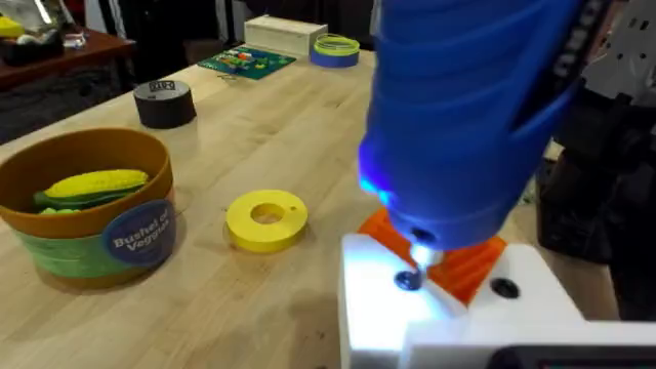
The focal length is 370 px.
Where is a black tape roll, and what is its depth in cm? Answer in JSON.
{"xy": [165, 101], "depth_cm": 56.2}
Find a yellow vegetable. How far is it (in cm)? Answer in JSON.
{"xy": [92, 185], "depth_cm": 34.5}
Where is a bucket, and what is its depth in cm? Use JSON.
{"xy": [97, 242], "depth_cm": 29.5}
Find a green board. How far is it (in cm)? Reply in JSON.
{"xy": [245, 63], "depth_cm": 83.1}
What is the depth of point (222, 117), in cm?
62.7
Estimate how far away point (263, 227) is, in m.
0.394
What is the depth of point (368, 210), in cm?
44.8
